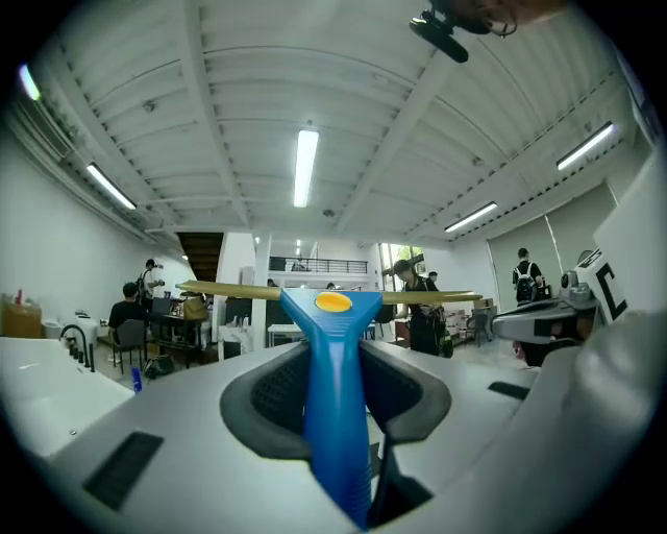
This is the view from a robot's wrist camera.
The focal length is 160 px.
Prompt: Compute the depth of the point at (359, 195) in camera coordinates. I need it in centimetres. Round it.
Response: about 241 cm

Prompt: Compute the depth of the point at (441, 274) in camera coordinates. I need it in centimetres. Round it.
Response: about 490 cm

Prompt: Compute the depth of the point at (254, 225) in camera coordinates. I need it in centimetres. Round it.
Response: about 326 cm

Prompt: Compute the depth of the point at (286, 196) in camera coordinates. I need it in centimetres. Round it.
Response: about 268 cm

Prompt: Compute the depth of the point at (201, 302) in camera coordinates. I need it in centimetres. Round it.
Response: about 294 cm

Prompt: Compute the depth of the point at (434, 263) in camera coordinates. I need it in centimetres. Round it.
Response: about 524 cm

